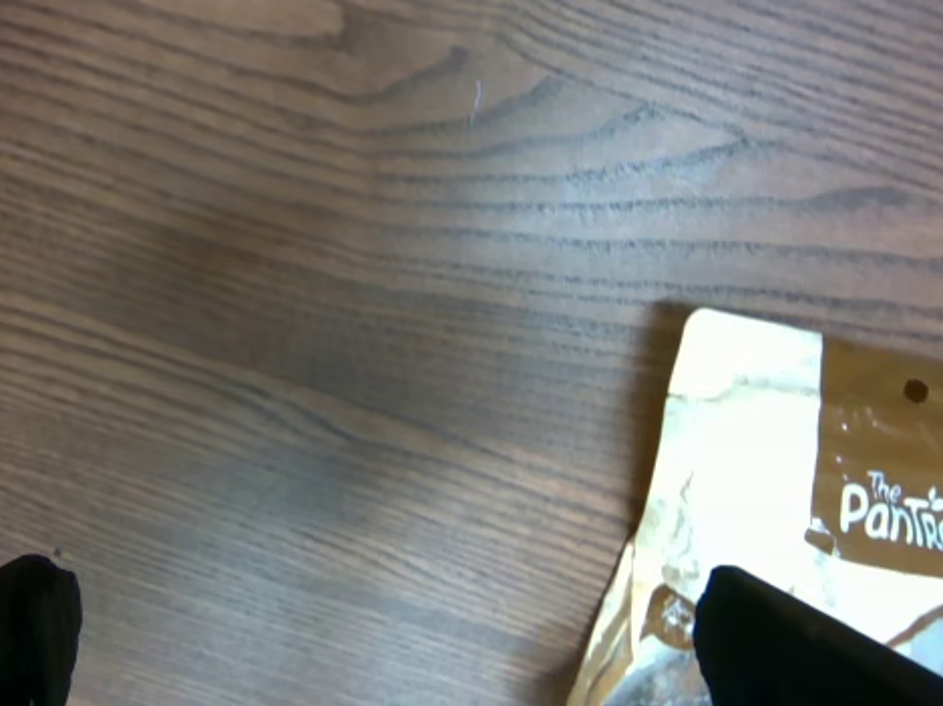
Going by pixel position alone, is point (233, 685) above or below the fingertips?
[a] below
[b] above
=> a
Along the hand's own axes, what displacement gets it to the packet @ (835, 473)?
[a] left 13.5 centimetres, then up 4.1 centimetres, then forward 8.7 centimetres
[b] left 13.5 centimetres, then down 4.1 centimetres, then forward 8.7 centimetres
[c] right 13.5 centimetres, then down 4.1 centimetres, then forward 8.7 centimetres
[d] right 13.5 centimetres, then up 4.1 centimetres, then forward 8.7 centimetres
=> c
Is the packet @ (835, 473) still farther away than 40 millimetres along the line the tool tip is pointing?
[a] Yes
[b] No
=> a
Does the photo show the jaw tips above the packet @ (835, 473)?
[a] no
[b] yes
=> a
